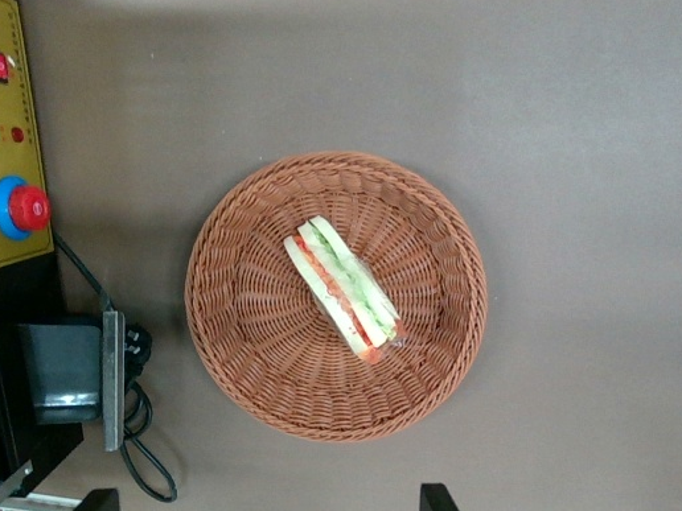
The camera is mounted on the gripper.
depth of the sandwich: 450mm
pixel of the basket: <250, 365>
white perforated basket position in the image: no white perforated basket in this image
